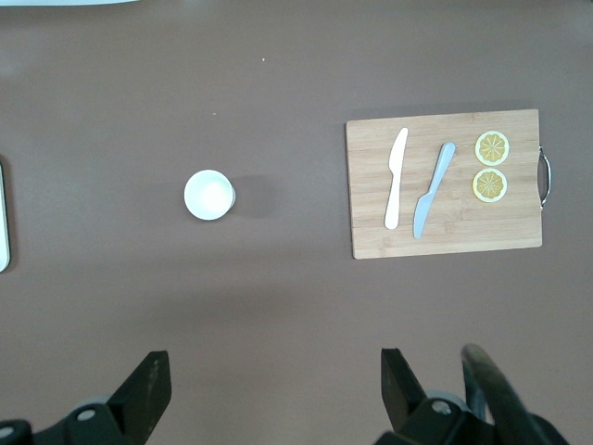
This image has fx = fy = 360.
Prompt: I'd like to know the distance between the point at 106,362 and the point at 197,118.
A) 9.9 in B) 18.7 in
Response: B)

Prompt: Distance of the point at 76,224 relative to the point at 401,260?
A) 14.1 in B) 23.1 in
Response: B)

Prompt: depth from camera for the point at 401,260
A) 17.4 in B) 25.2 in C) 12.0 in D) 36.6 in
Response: B)

